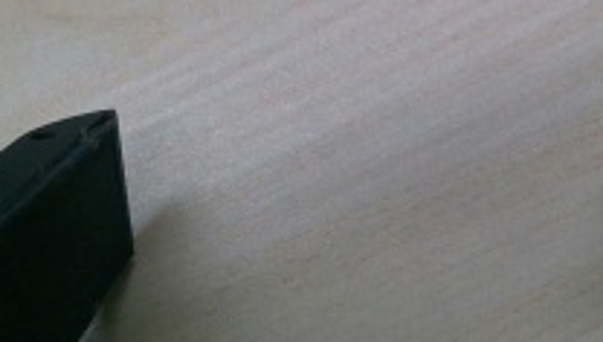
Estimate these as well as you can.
[INFO] point (160,279) depth: 10.4 cm.
[INFO] range point (595,247) to point (123,265): 7.4 cm.
[INFO] point (595,247) camera distance: 9.8 cm.
[INFO] real distance point (560,73) to point (323,215): 5.0 cm.
[INFO] closest to lens, point (401,189) or point (1,18): Point (401,189).
